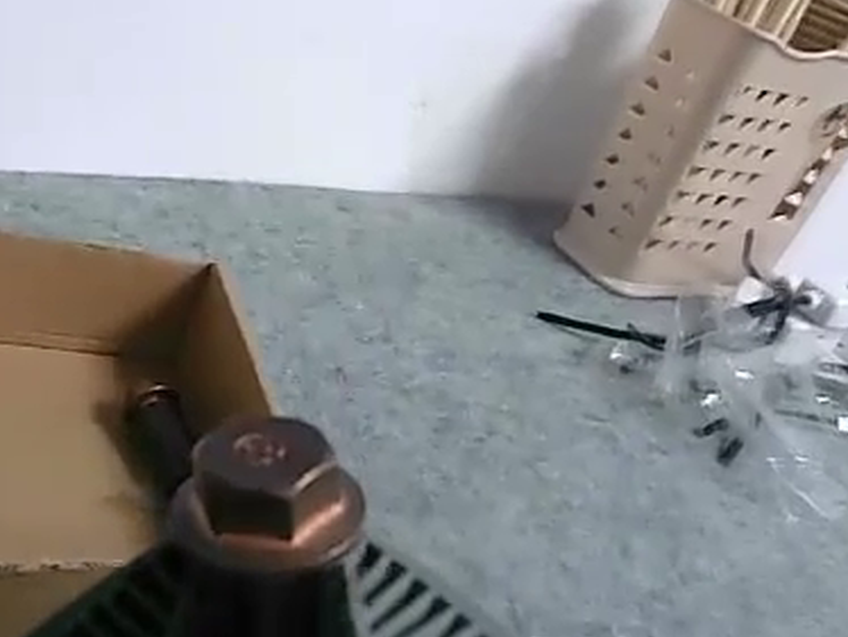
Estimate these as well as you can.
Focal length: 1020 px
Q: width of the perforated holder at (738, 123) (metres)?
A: Roughly 0.133 metres.
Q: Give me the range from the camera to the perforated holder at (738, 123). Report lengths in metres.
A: Roughly 0.575 metres.
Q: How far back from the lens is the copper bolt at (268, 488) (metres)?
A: Roughly 0.112 metres.
